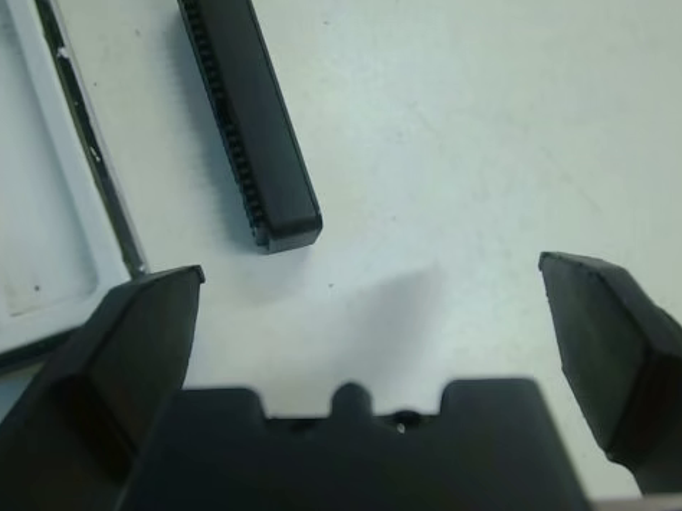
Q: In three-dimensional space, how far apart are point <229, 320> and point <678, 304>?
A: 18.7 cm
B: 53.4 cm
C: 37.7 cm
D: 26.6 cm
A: A: 18.7 cm
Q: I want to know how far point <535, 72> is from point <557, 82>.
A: 1.1 cm
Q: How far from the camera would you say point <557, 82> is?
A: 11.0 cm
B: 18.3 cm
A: B: 18.3 cm
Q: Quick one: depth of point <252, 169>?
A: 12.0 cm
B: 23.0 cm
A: A: 12.0 cm
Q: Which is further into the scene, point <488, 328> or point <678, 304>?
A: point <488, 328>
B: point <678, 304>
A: B: point <678, 304>
